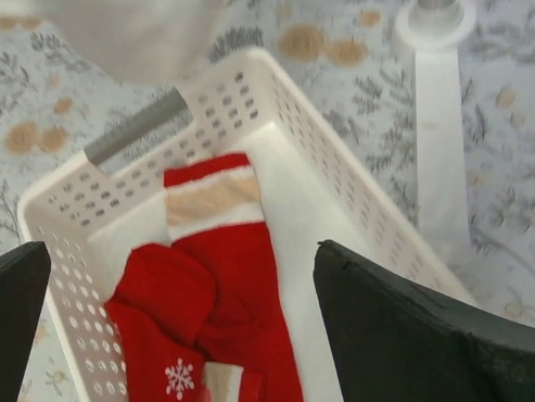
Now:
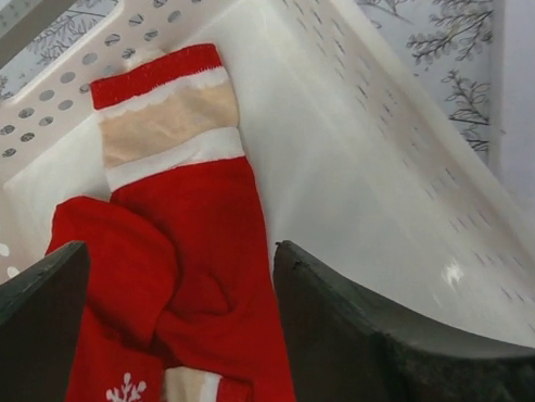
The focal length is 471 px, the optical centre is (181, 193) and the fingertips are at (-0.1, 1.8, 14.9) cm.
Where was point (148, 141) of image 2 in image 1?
[198, 210]
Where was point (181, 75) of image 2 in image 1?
[224, 169]
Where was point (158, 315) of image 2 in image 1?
[201, 324]
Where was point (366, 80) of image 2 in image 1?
[341, 179]
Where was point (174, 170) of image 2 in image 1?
[216, 227]
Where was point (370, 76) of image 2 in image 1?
[344, 176]
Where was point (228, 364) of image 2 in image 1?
[249, 360]
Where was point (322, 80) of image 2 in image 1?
[314, 178]
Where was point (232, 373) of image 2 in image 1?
[252, 366]
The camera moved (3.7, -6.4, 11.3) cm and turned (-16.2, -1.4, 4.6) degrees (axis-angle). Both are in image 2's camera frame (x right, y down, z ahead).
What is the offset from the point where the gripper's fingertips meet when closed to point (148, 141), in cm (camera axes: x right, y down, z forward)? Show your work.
Same point in image 1: (198, 210)
Lens distortion: small
Corrected for the turn = (198, 210) rotated by (16.2, 1.4, -4.6) degrees = (206, 73)
Disparity in y = 73 - 141 = -68 px
Pixels from centre = 73 - 193 = -120 px
Depth = (focal length * move down - pixels from centre * move ahead) / disparity = (471 * (-6.4) - (-120) * 11.3) / (-68) = (-3014.4 - (-1356)) / (-68) = -1658.4 / (-68) = 24.4 cm
Right of the camera = (x - centre x) * depth / focal length = (148 - 181) * 24.4 / 471 = -1.7 cm
Down from the camera = (y - centre y) * depth / focal length = (141 - 193) * 24.4 / 471 = -2.7 cm
Offset = (right, down, depth) - fingertips = (-1.7, -2.7, 24.4) - (-0.1, 1.8, 14.9) = (-1.6, -4.5, 9.5) cm
Would the fingertips close on that exact spot? no
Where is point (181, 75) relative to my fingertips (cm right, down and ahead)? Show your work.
Same point in image 1: (224, 169)
Lens distortion: small
Corrected for the turn = (224, 169) rotated by (16.2, 1.4, -4.6) degrees = (231, 25)
Disparity in x = 231 - 181 = 50 px
Pixels from centre = 231 - 181 = 50 px
Depth = (focal length * move right - pixels from centre * move ahead) / disparity = (471 * 3.7 - 50 * 11.3) / 50 = (1742.7 - 565) / 50 = 1177.7 / 50 = 23.6 cm
Right of the camera = (x - centre x) * depth / focal length = (181 - 181) * 23.6 / 471 = 0.0 cm
Down from the camera = (y - centre y) * depth / focal length = (75 - 193) * 23.6 / 471 = -5.9 cm
Offset = (right, down, depth) - fingertips = (0.0, -5.9, 23.6) - (-0.1, 1.8, 14.9) = (0.1, -7.7, 8.7) cm
Would the fingertips close on that exact spot? no
